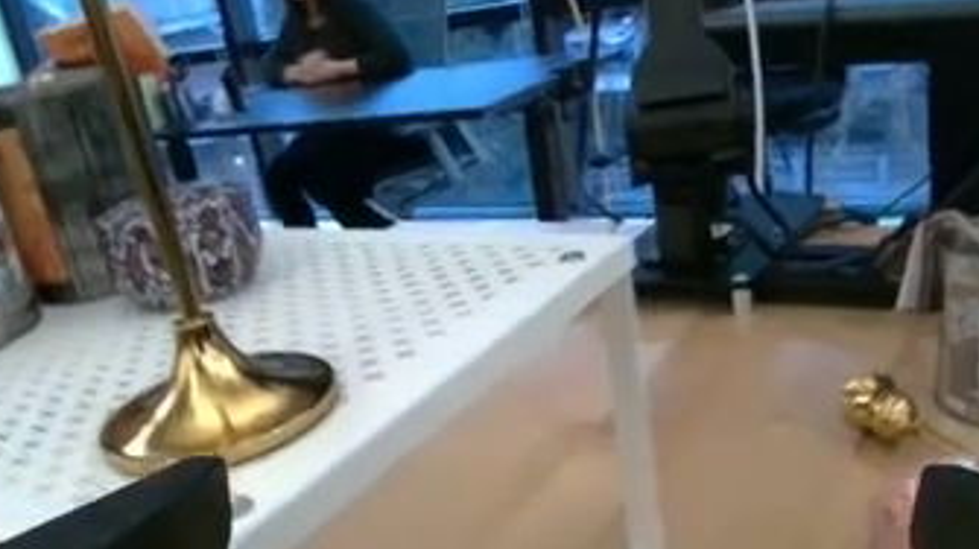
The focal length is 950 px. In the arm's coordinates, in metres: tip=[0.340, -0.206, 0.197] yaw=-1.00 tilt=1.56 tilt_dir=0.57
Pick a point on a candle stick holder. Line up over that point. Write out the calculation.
Candle stick holder: pixel (241, 401)
Going straight down, the gripper lands: below the image
Error right in the image ≈ -0.080 m
Error up in the image ≈ 0.137 m
Image right, in the arm's axes = (cos(yaw), sin(yaw)) = (cos(-1.00), sin(-1.00)) = (0.540, -0.841)
Image up, in the arm's axes = (-sin(yaw), cos(yaw)) = (0.841, 0.540)
Move = error right * image right + error up * image up = -0.080 * (0.540, -0.841) + 0.137 * (0.841, 0.540) = (0.072, 0.141) m
Target = tip + move = (0.340, -0.206) + (0.072, 0.141) = (0.412, -0.065) m
Length of the move = sqrt(0.072^2 + 0.141^2) = 0.158 m
Lined up before the move (within 0.02 m)? 0.158 >= 0.02, so no
